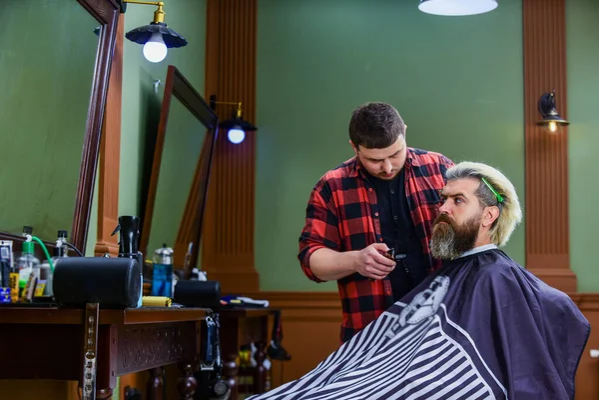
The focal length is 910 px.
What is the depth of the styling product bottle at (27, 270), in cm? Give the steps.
Opposite edges: (28, 240), (28, 301)
Real size ≈ 18.4 cm
Apparent size = 301 − 240 = 61 px
Distance = focal length × real size ÷ apparent size = 910 × 18.4 ÷ 61 = 274.5 cm
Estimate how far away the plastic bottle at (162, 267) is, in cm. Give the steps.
Opposite edges: (163, 243), (162, 296)
Real size ≈ 23.1 cm
Apparent size = √((163 − 162)² + (296 − 243)²) = 53 px
Distance = focal length × real size ÷ apparent size = 910 × 23.1 ÷ 53 = 396.6 cm
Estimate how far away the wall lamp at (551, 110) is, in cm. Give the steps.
Opposite edges: (540, 96), (556, 131)
Real size ≈ 25.5 cm
Apparent size = √((556 − 540)² + (131 − 96)²) = 38 px
Distance = focal length × real size ÷ apparent size = 910 × 25.5 ÷ 38 = 610.7 cm
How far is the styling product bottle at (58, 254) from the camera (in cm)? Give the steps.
Opposite edges: (64, 229), (39, 296)
Real size ≈ 22.0 cm
Apparent size = √((64 − 39)² + (296 − 229)²) = 72 px
Distance = focal length × real size ÷ apparent size = 910 × 22.0 ÷ 72 = 278.1 cm
